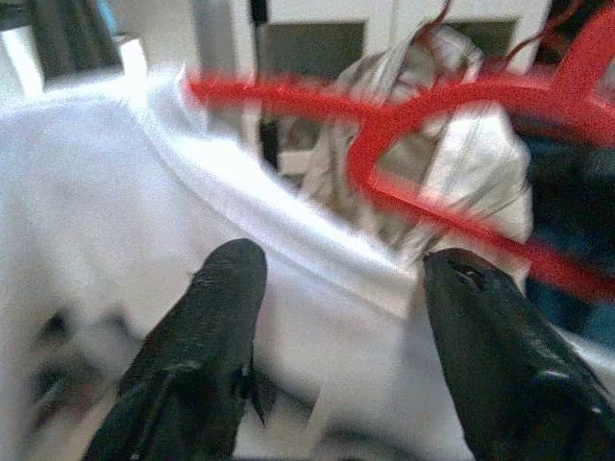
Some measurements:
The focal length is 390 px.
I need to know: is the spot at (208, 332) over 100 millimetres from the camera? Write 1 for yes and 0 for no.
0

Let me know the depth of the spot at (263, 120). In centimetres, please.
about 53.8 centimetres

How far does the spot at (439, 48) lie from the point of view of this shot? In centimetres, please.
about 50.7 centimetres

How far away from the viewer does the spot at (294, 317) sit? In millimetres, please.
about 118 millimetres

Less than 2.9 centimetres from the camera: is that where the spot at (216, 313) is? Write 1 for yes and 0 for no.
0

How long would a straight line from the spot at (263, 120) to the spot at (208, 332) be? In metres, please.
about 0.506 metres

